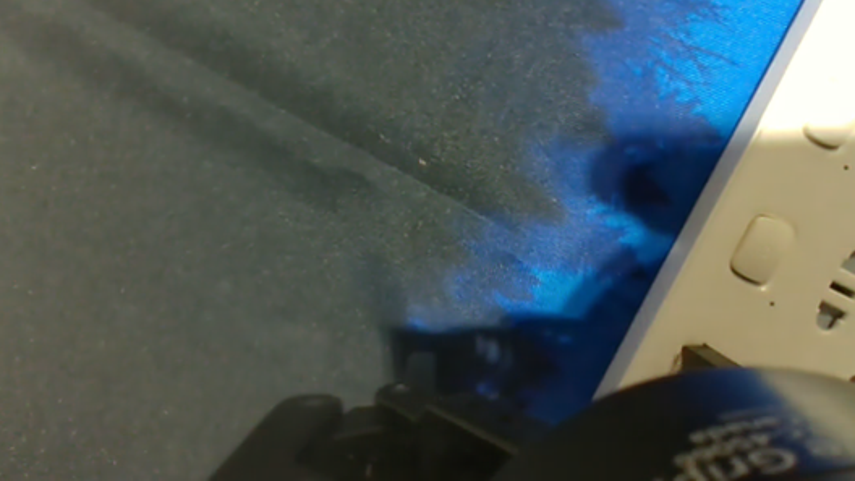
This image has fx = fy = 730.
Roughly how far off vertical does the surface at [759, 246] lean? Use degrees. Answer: 88 degrees.
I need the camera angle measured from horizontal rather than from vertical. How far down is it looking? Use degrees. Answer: 82 degrees.
